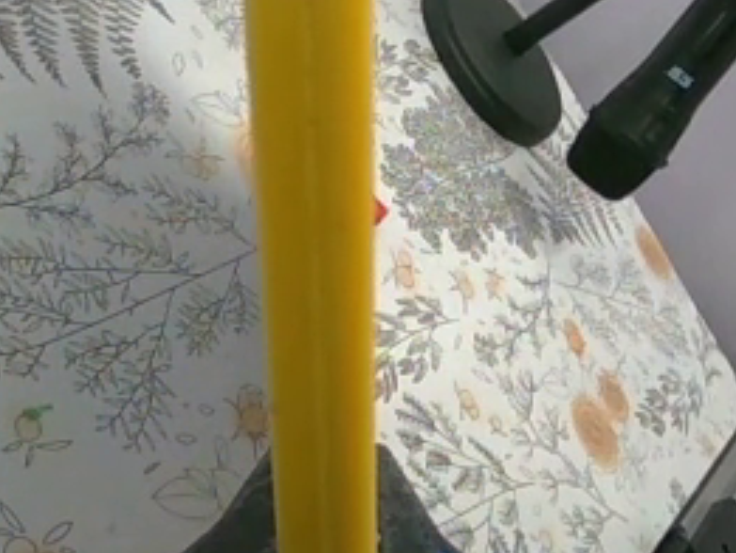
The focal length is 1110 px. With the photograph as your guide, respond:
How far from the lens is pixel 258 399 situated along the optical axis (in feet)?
1.244

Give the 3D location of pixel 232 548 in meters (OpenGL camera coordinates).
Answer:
(-0.012, -0.025, -0.101)

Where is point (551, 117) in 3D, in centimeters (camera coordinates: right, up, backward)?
(11.0, 9.5, -67.4)

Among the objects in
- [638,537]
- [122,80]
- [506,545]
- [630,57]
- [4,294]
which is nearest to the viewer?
[4,294]

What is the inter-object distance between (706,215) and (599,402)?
265mm

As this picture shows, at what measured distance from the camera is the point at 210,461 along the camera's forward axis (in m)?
0.349

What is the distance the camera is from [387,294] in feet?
1.553

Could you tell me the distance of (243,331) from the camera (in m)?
0.391

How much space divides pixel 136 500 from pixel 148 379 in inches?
1.67

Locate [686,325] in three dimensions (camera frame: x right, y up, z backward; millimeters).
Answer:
(208, -33, -726)

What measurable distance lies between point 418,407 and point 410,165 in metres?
0.141

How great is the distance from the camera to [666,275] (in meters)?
0.741

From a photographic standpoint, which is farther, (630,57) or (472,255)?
(630,57)

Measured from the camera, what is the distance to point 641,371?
0.638 m

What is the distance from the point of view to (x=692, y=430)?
0.652m

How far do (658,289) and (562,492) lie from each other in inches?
9.85

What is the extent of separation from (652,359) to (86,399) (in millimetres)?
418

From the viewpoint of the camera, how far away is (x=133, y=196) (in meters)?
0.381

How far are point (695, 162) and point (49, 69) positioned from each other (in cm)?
52.8

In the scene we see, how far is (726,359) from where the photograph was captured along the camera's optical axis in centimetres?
75.1

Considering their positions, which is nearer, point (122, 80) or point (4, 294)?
point (4, 294)

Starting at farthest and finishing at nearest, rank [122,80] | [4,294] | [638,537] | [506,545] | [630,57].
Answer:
[630,57]
[638,537]
[506,545]
[122,80]
[4,294]
